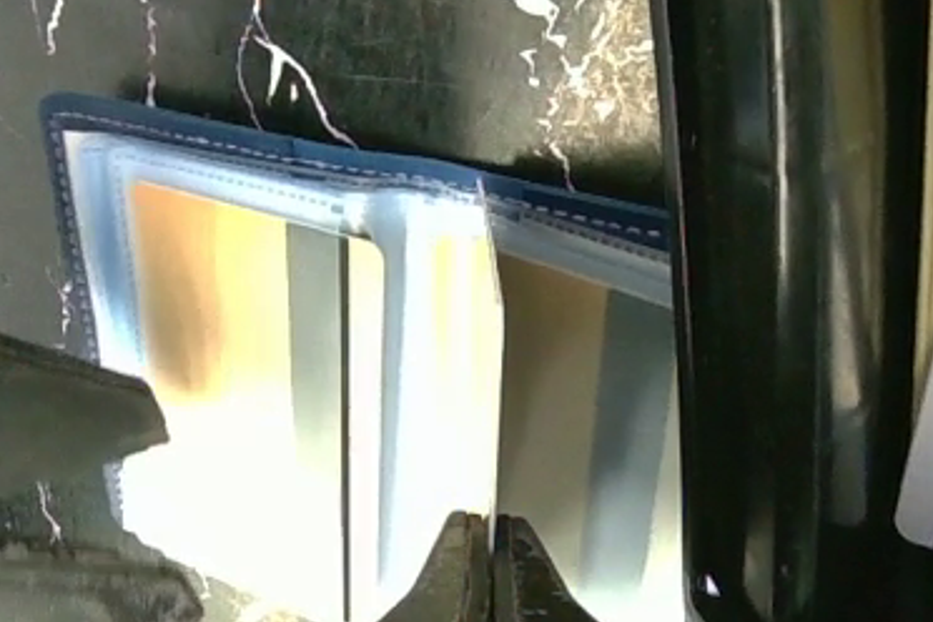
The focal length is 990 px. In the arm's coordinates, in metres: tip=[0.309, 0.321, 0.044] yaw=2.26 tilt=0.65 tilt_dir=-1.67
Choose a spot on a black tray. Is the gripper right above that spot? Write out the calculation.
Black tray: at (736, 257)
Where the gripper would land: (564, 476)
Error right in the image ≈ 0.035 m
Error up in the image ≈ 0.050 m
Image right, in the arm's axes = (cos(yaw), sin(yaw)) = (cos(2.26), sin(2.26)) = (-0.636, 0.772)
Image up, in the arm's axes = (-sin(yaw), cos(yaw)) = (-0.772, -0.636)
Move = error right × image right + error up × image up = 0.035 × (-0.636, 0.772) + 0.050 × (-0.772, -0.636) = (-0.061, -0.005) m
Goal = tip + move = (0.309, 0.321) + (-0.061, -0.005) = (0.248, 0.316) m
Distance to move = √((-0.061)² + (-0.005)²) = 0.061 m
Lined up (within 0.02 m)? 0.061 ≥ 0.02, so no
